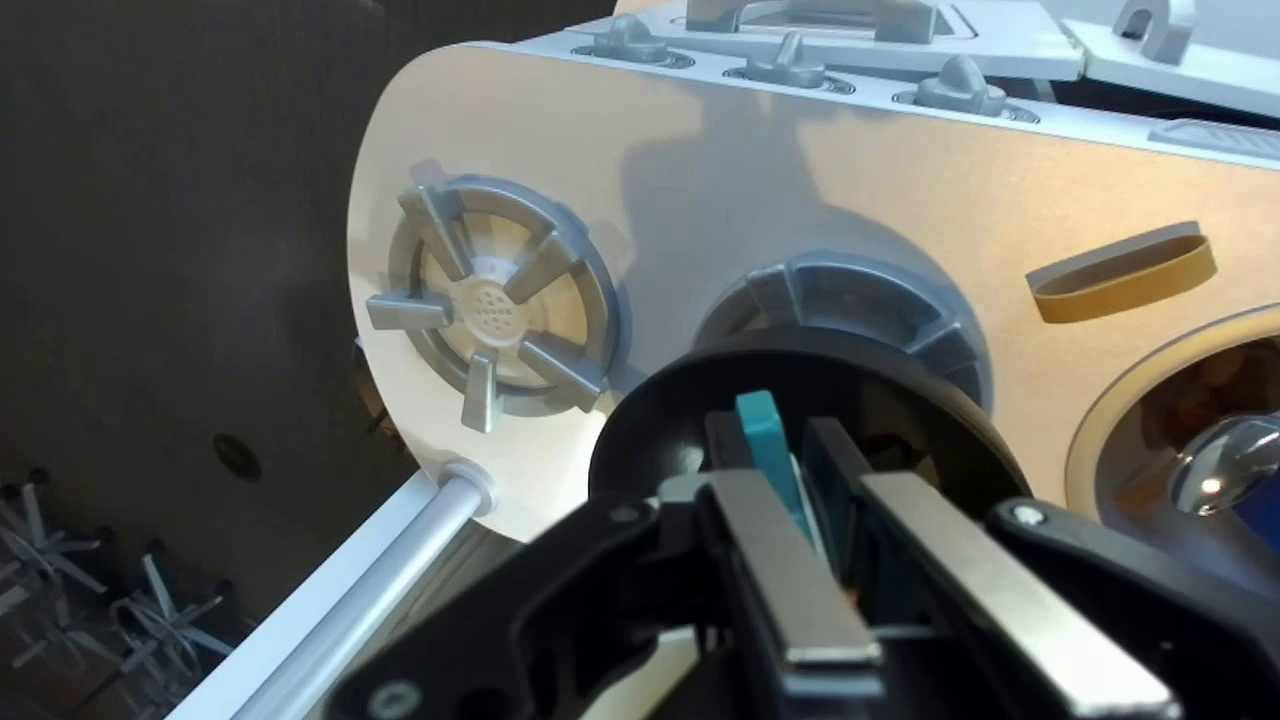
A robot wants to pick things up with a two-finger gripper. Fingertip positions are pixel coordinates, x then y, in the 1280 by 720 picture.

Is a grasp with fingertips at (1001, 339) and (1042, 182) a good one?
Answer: No

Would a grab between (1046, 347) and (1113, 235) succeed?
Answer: No

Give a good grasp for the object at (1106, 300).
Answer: [[1101, 239], [1135, 321]]

